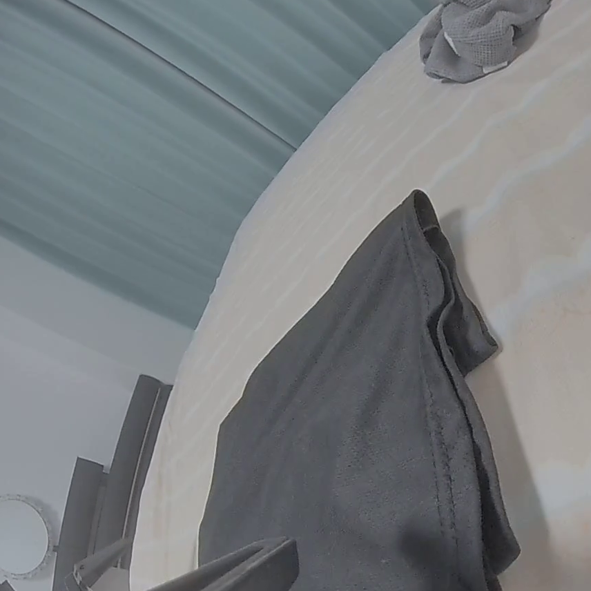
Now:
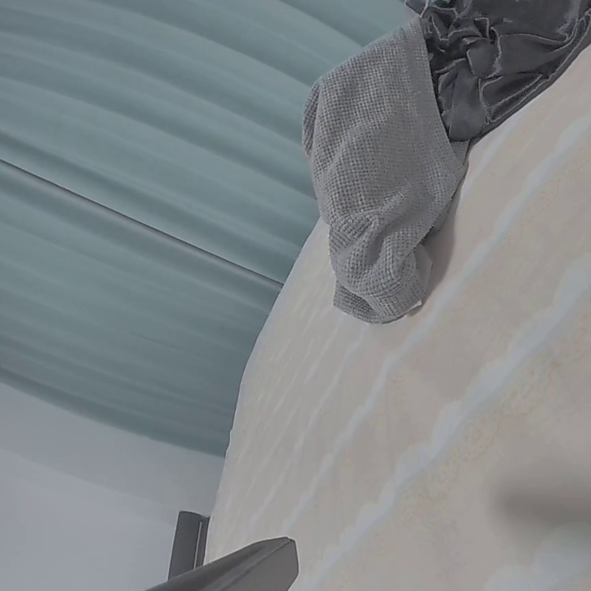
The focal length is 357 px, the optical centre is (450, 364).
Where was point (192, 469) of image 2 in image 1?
[161, 335]
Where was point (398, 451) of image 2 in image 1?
[485, 121]
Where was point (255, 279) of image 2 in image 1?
[273, 141]
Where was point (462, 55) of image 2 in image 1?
out of view
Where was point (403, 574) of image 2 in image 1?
[489, 167]
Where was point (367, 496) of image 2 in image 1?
[448, 157]
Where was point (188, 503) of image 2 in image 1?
[149, 367]
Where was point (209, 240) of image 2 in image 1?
[235, 95]
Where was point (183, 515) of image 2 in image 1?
[142, 379]
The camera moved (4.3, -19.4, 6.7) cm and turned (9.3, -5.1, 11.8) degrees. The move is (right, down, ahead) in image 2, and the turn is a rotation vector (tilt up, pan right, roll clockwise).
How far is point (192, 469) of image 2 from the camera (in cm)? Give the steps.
Same point in image 1: (161, 335)
Lens distortion: too large to triangulate
Depth by eye ≈ 211.3 cm
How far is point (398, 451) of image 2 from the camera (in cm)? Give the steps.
Same point in image 1: (485, 121)
Lens distortion: too large to triangulate
Depth by eye ≈ 19.5 cm
